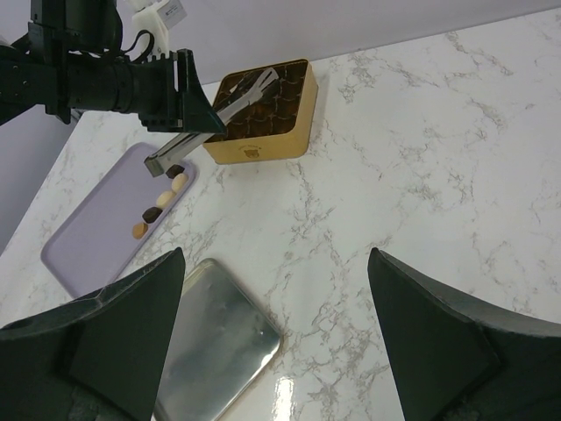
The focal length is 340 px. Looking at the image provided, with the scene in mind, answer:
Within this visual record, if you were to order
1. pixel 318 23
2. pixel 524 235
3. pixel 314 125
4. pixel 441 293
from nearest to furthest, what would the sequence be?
1. pixel 441 293
2. pixel 524 235
3. pixel 314 125
4. pixel 318 23

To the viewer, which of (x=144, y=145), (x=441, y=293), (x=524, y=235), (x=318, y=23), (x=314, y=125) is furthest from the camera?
(x=144, y=145)

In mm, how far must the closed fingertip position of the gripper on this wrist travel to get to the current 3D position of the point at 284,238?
352

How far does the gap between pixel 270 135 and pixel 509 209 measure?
34.5 centimetres

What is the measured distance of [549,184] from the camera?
40.6 centimetres

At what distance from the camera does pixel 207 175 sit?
24.65 inches

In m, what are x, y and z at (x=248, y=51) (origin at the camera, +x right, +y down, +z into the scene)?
(-0.064, -0.335, 0.713)

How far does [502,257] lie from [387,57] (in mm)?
409

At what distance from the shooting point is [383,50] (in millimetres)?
630

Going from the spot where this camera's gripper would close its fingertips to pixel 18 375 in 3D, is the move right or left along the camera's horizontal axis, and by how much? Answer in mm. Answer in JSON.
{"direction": "left", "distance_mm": 41}

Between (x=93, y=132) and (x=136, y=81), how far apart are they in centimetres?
57.0

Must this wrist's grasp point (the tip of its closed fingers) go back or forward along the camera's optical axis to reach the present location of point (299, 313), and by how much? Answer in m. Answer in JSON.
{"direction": "forward", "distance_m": 0.287}

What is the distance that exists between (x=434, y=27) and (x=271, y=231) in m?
0.47

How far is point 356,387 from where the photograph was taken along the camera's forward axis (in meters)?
0.37

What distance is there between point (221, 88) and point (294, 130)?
22.1 centimetres

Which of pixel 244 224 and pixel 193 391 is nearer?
pixel 193 391

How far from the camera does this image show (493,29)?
562mm

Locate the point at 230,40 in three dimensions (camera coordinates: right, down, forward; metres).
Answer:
(-0.100, -0.350, 0.699)

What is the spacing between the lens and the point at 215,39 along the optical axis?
2.298 ft

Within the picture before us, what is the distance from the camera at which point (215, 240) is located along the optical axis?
1.785 feet

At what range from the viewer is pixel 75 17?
12.45 inches

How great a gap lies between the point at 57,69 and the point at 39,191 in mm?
618

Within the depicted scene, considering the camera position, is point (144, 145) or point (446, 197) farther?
point (144, 145)

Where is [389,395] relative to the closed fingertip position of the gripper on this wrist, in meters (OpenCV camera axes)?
(0.118, 0.172, 0.207)

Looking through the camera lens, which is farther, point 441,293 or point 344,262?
point 344,262

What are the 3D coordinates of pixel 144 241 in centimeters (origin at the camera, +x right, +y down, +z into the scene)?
(-23.5, 5.3, 59.5)

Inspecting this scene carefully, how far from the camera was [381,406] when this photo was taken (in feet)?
1.16
